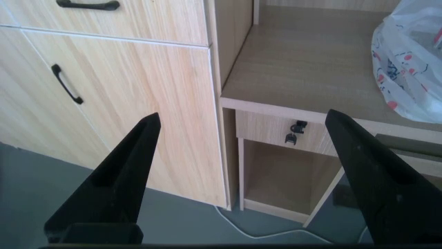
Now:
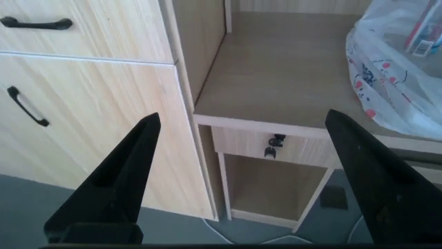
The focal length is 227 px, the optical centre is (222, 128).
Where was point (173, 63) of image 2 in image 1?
[208, 46]
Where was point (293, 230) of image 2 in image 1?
[304, 225]
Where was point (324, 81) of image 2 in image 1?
[347, 74]
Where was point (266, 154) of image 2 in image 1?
[286, 141]
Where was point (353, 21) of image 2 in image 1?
[381, 17]
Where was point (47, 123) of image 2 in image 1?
[81, 101]
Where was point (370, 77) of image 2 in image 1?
[394, 70]
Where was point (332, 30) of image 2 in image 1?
[358, 26]
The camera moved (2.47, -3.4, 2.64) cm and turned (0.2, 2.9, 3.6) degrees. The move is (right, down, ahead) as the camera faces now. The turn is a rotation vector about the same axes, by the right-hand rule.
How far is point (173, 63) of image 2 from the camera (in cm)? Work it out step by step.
Same point in image 1: (208, 46)
Lens distortion: small
Without the rotation = (208, 46) rotated by (-0.2, -2.9, -3.6) degrees = (191, 48)
Disparity in x = 191 − 173 = 18 px
Pixels from centre = 191 − 222 = -31 px
Depth = (focal length × move right − pixels from centre × move ahead) ÷ disparity = (227 × 2.47 − (-31) × 2.64) ÷ 18 = (560.69 − (-81.84)) ÷ 18 = 642.53 ÷ 18 = 35.7 cm
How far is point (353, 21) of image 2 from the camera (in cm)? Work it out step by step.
Same point in image 1: (381, 17)
Lens distortion: small
Without the rotation = (381, 17) rotated by (-0.2, -2.9, -3.6) degrees = (357, 12)
Disparity in y = 12 − 21 = -9 px, too small to triangulate
Depth by eye ≈ 60.9 cm
